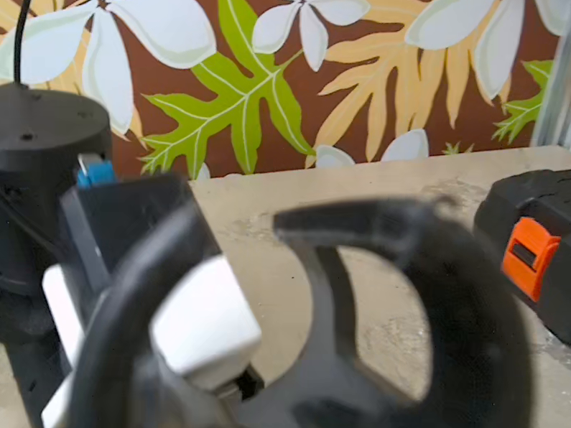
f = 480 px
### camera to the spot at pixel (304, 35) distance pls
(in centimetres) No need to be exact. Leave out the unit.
63

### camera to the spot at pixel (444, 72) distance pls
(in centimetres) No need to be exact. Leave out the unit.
69

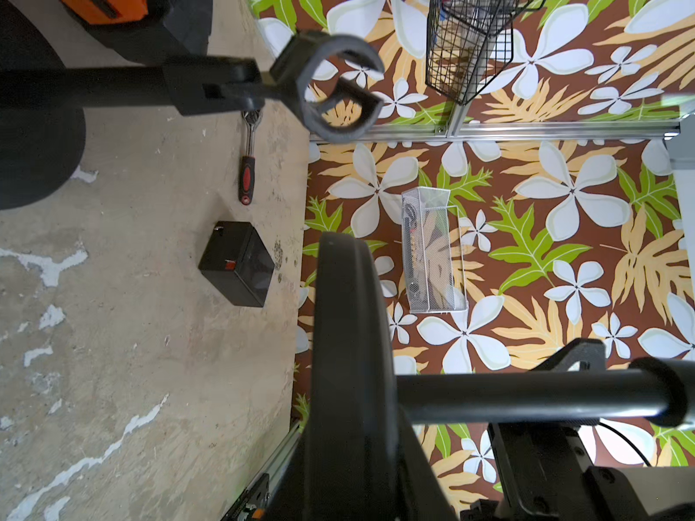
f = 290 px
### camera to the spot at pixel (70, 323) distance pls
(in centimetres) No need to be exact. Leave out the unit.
22

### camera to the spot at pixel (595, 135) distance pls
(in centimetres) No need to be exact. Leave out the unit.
74

